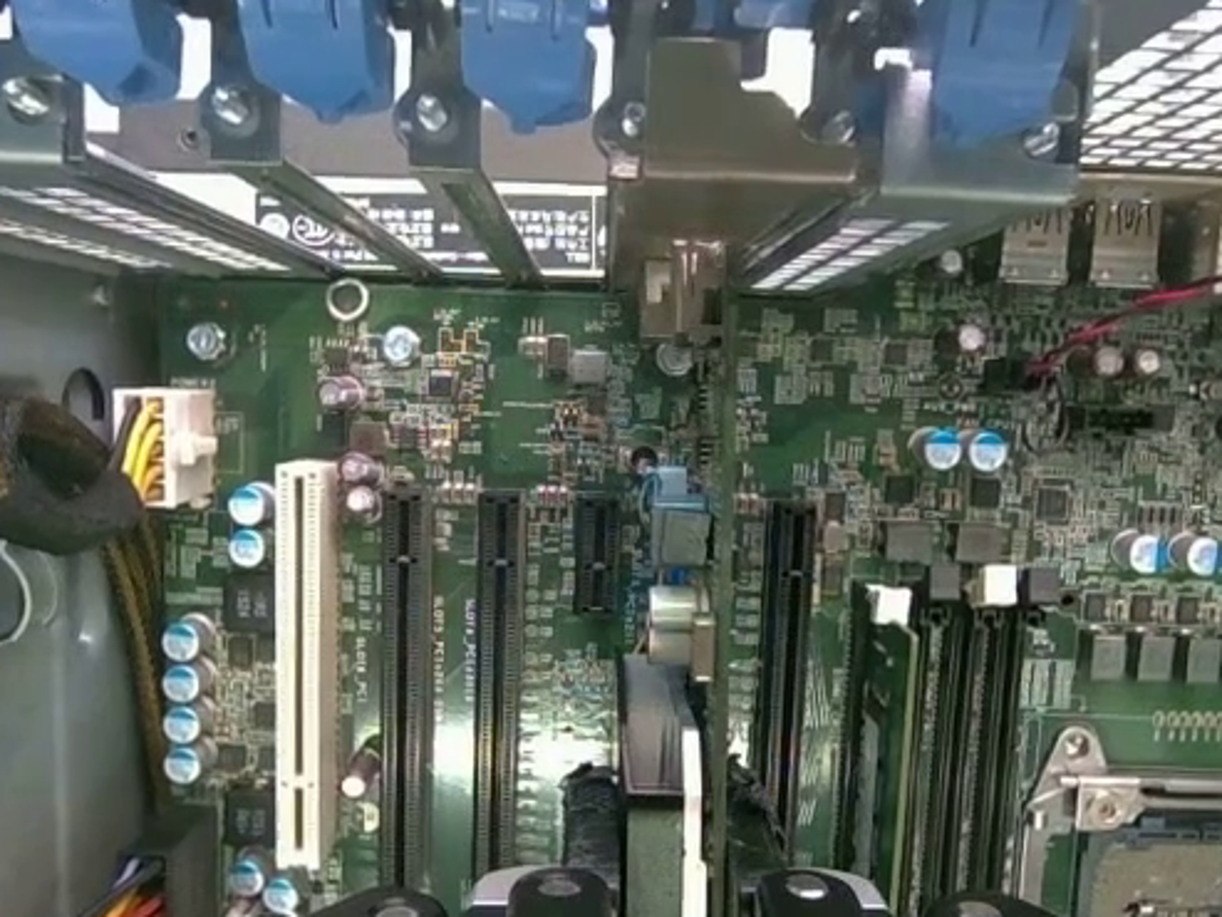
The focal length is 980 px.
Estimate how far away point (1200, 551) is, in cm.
20.6
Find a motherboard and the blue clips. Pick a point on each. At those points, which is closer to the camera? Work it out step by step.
Motherboard: pixel (950, 531), depth ≈ 21.0 cm
Blue clips: pixel (531, 13), depth ≈ 8.4 cm
Depths: 8.4 < 21.0
Answer: blue clips
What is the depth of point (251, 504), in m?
0.203
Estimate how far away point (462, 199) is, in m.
0.118
